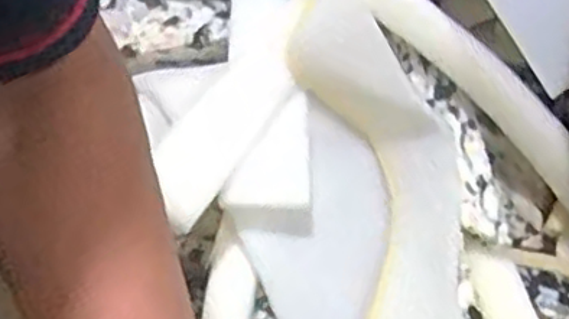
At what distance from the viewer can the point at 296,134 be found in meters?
0.498

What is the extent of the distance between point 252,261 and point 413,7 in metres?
0.184

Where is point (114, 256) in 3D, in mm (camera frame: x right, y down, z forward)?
(-66, 38, 336)

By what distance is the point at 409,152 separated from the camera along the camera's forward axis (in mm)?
488

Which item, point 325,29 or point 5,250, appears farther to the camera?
point 325,29

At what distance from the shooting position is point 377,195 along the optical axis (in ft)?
1.640

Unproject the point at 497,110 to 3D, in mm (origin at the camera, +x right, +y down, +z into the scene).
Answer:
(133, -31, 491)

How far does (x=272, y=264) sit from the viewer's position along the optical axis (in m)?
0.490

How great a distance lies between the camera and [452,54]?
19.32 inches

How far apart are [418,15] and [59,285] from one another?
10.68 inches

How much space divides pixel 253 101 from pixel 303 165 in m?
0.054

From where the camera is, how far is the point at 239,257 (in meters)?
0.499

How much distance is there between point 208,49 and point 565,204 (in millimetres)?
258

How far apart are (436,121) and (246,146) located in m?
0.119

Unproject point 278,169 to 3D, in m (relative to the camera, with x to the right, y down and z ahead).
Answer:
(-0.003, 0.006, 0.495)

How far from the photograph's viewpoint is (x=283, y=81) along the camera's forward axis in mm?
505

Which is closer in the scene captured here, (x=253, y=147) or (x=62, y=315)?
(x=62, y=315)

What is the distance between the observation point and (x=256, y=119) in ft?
1.667

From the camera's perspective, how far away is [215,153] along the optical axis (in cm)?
51.2

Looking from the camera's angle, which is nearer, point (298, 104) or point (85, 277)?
point (85, 277)

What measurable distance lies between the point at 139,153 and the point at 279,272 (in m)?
0.158
